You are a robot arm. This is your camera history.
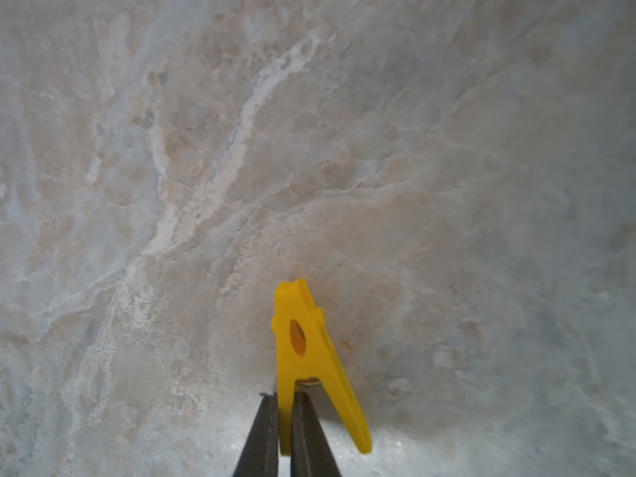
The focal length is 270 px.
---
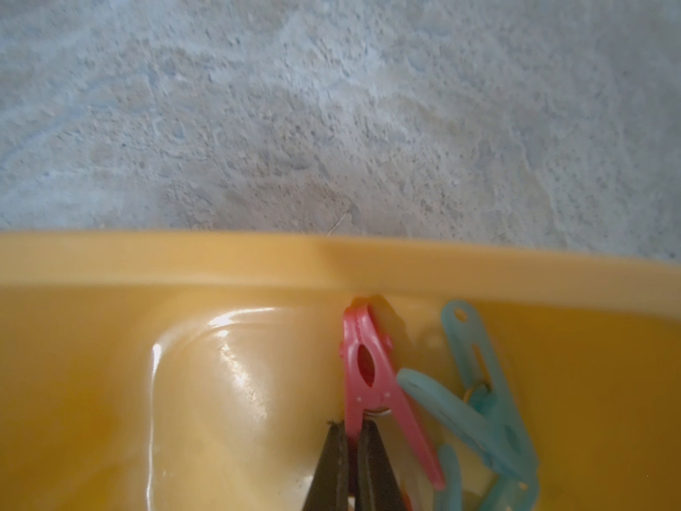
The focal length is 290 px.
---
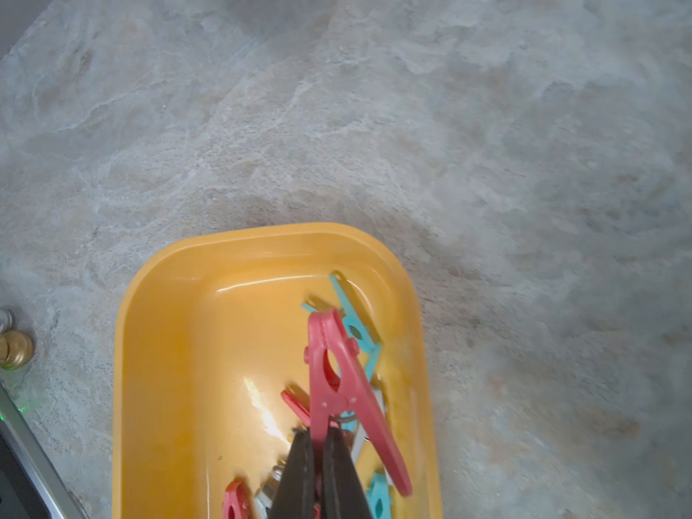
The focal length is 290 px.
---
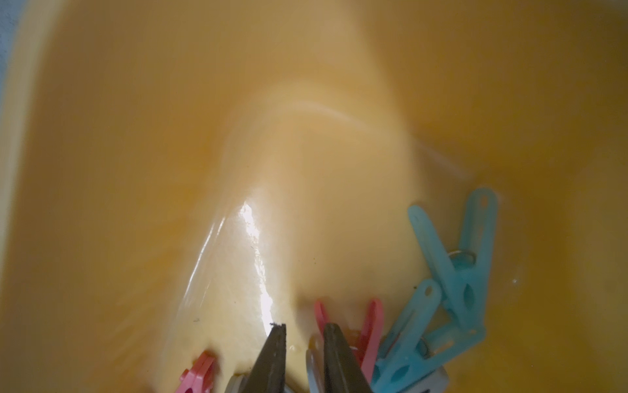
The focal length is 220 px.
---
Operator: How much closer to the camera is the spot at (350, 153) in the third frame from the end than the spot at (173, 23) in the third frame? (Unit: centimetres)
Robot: 16.9 cm
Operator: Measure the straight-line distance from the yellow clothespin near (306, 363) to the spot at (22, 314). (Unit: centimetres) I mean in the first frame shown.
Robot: Around 14.3 cm
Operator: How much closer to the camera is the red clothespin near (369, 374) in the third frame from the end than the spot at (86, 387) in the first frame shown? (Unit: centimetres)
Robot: 2.2 cm
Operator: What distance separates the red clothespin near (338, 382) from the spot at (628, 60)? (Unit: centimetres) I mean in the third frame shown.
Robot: Around 29.9 cm
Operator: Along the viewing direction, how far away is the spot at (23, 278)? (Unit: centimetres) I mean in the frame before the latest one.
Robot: Around 22.6 cm
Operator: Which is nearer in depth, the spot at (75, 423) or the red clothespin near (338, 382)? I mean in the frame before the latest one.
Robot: The red clothespin near (338, 382)
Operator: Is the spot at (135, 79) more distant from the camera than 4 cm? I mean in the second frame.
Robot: Yes
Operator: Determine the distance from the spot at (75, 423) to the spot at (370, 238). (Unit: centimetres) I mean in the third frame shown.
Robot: Around 26.7 cm
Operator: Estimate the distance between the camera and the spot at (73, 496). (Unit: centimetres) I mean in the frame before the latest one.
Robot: Around 19.5 cm
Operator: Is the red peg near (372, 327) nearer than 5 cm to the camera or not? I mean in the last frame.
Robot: No
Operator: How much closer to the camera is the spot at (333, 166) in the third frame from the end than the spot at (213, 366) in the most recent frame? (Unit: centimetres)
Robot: 2.2 cm
